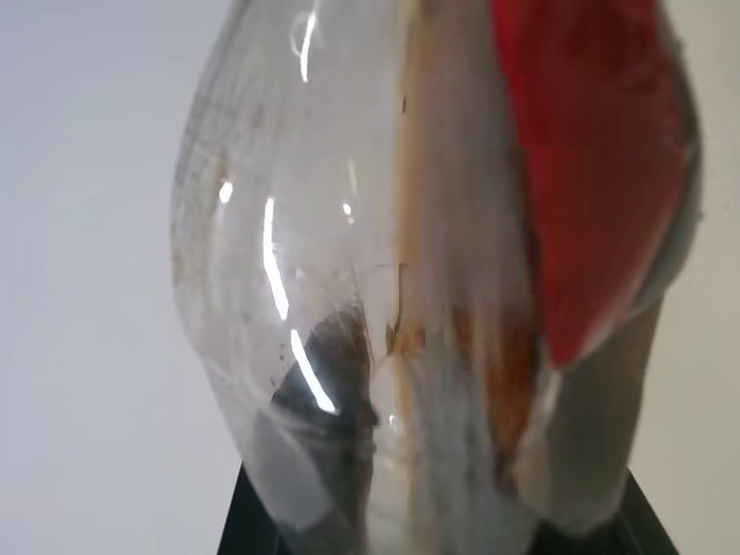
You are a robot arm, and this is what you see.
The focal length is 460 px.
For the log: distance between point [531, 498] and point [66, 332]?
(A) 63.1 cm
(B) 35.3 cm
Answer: B
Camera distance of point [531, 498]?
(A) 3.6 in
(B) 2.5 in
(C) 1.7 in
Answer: B
